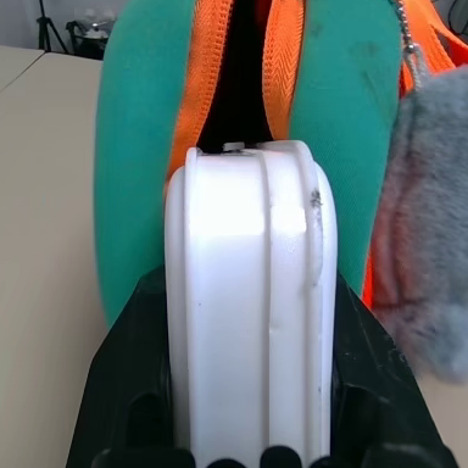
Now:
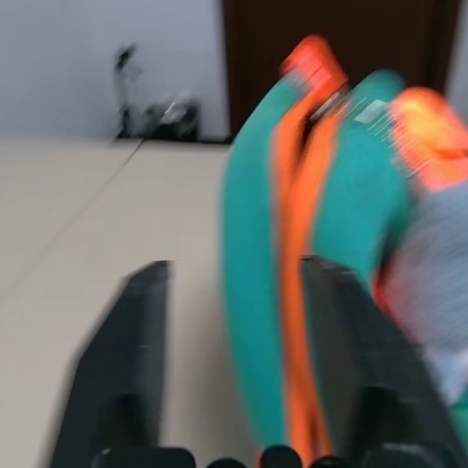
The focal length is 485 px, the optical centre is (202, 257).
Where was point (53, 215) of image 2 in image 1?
out of view
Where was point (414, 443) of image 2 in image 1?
on the gripper
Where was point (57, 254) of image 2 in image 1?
out of view
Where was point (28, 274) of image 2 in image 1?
out of view
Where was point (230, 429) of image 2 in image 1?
hidden
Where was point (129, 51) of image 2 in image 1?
out of view
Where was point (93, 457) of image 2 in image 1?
on the gripper
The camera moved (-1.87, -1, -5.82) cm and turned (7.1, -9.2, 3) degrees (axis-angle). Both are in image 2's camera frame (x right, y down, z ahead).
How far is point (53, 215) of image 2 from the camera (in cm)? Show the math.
Match in image 1: out of view, so can't triangulate
Depth ≈ 62.0 cm
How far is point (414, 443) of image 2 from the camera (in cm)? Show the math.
Match in image 1: it moves with the camera, so can't triangulate
Depth ≈ 6.9 cm
